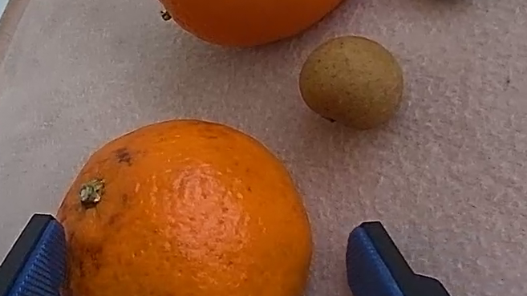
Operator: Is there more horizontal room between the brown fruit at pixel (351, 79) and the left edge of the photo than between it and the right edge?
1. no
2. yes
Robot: 2
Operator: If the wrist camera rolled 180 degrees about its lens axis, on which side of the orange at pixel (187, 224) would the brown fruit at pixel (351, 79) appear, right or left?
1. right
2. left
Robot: 2
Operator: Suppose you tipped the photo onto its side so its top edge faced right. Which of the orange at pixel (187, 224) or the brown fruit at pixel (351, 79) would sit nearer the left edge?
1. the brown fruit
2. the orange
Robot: 2
